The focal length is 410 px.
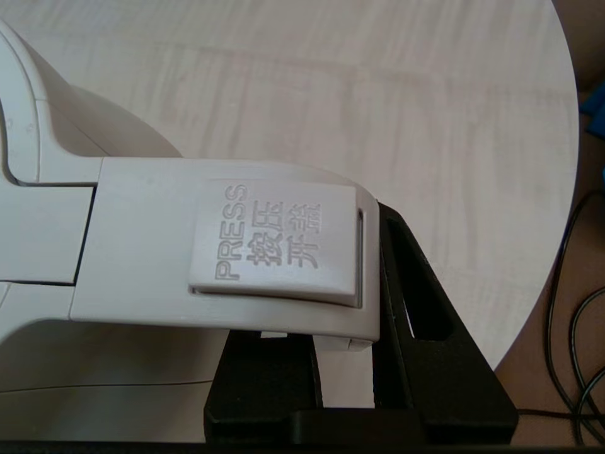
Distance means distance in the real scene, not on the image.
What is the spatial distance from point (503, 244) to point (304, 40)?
197mm

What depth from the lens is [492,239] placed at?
0.234 metres

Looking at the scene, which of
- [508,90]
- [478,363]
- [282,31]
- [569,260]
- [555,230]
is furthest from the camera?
[569,260]

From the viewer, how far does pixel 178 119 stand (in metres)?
0.291

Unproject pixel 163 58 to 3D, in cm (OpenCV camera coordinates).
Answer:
(-10.6, -12.8, 30.9)

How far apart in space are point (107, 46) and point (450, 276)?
0.305 metres

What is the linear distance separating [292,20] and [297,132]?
9.6 centimetres

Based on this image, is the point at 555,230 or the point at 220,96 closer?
the point at 555,230

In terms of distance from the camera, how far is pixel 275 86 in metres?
0.289

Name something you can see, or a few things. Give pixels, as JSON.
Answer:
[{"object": "kettle", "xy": [150, 252]}]

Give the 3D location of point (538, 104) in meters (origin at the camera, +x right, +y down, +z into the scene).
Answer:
(0.150, -0.078, 0.256)

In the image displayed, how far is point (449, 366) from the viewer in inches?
2.95

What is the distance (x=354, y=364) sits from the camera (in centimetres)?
22.4

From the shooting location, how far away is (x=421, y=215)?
9.63 inches

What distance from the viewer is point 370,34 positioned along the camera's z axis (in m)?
0.291

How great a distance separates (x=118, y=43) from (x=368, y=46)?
19.5cm

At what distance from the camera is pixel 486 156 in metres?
0.251

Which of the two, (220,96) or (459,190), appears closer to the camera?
(459,190)
